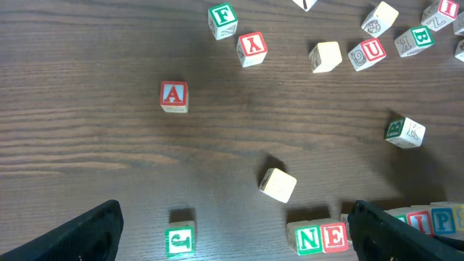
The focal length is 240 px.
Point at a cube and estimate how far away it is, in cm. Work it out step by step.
Position in the image: (379, 21)
Edge pixels: (370, 13), (389, 27)
Span in pixels = sqrt((389 - 370)^2 + (27 - 13)^2) = 24 px
Actual span ≈ 3.4 cm
Depth = focal length * actual span / span in pixels = 240 * 3.4 / 24 = 34.0 cm
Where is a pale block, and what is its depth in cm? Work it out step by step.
Position in the image: (326, 59)
Edge pixels: (322, 43), (328, 71)
Span in pixels = sqrt((328 - 322)^2 + (71 - 43)^2) = 29 px
Actual span ≈ 4.0 cm
Depth = focal length * actual span / span in pixels = 240 * 4.0 / 29 = 33.1 cm
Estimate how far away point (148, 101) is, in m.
0.302
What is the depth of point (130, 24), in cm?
31.9
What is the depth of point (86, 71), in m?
0.301
